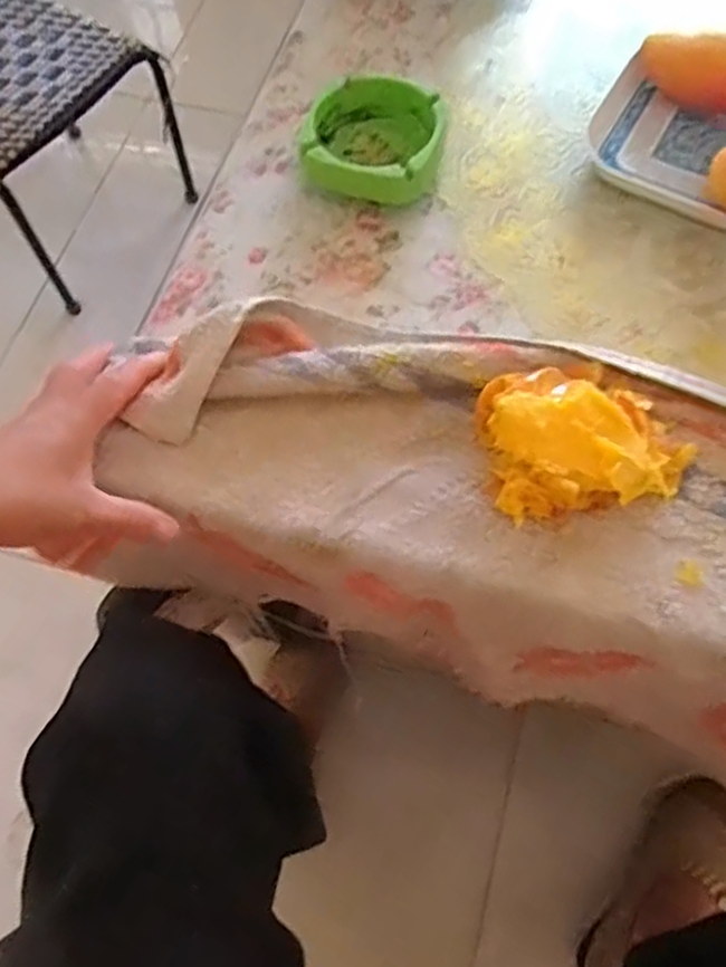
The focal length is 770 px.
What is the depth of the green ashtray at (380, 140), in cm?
53.3
